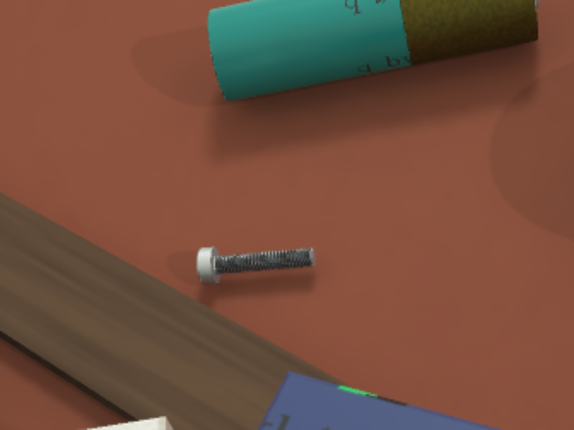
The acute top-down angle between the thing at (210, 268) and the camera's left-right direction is 5 deg.
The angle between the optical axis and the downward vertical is 43 deg.
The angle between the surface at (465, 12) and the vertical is 32 deg.
